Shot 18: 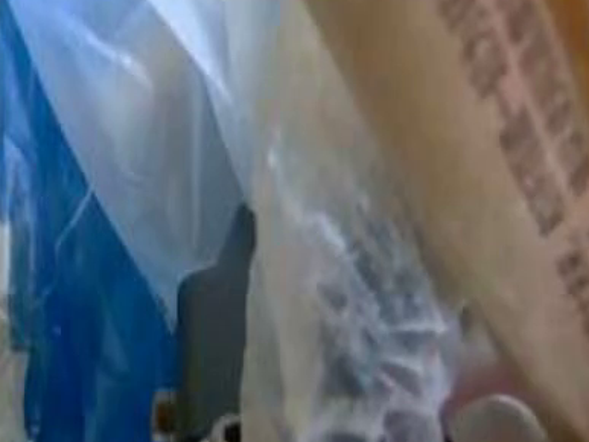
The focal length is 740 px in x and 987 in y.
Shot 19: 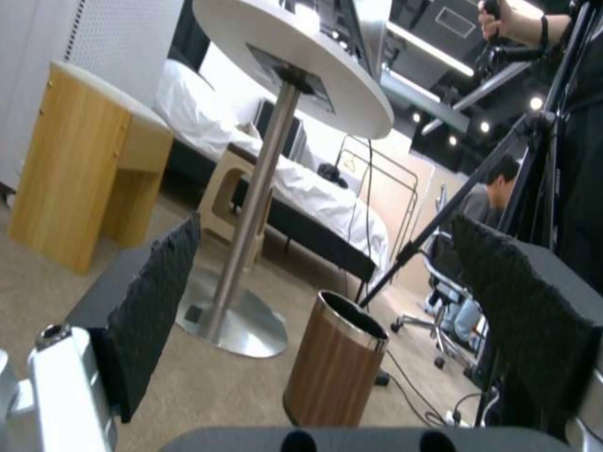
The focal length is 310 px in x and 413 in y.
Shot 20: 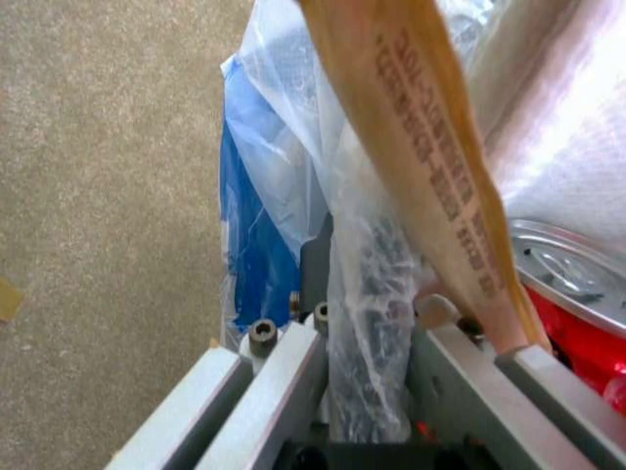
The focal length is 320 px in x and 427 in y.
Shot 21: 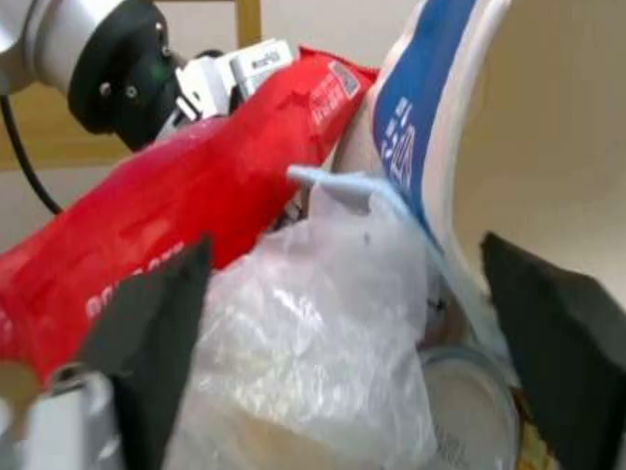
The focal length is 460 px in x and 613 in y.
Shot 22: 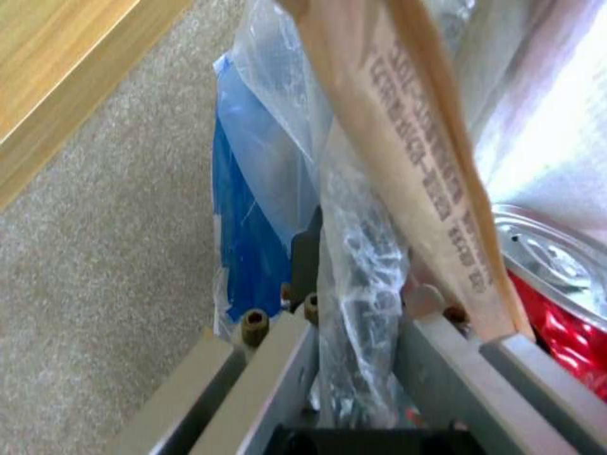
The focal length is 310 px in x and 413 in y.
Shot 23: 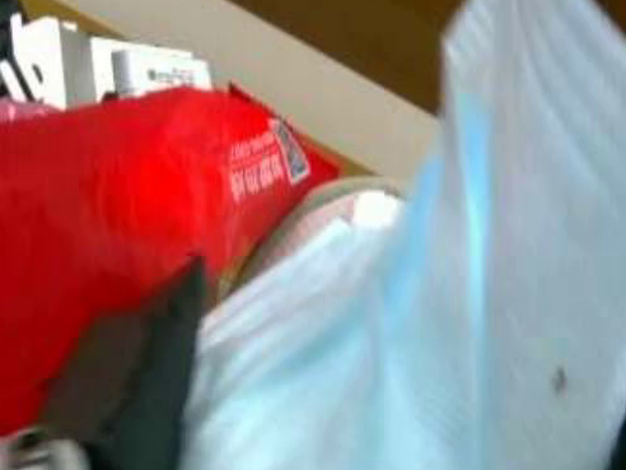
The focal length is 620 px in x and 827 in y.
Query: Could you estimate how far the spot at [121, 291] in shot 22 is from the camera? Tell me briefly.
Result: Approximately 333 mm.
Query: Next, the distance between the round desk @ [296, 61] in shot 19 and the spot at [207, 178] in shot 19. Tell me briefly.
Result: About 1501 mm.
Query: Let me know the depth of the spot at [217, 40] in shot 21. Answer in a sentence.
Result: That's 1079 mm.
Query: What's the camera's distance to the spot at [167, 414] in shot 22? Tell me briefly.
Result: Looks like 68 mm.
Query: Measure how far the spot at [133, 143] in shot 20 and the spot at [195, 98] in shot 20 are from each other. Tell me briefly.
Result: About 120 mm.
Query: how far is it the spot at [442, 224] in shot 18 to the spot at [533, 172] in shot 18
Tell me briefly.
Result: Best guess: 10 mm.
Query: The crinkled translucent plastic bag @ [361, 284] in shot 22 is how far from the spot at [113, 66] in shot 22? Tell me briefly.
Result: Straight line: 321 mm.
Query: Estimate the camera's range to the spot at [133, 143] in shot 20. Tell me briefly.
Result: Depth: 453 mm.
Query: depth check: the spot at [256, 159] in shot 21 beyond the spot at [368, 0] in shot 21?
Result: No
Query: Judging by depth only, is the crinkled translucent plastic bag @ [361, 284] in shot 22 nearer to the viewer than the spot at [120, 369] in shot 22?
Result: Yes
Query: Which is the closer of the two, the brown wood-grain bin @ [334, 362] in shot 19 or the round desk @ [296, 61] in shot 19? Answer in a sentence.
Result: The brown wood-grain bin is the nearer one.
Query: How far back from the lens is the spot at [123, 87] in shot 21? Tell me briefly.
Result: 247 mm from the camera.
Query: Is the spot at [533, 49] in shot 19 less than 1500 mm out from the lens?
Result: Yes
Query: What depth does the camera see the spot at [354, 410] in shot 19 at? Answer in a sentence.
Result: I'd say 808 mm.
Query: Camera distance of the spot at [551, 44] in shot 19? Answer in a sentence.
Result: The depth is 1076 mm.
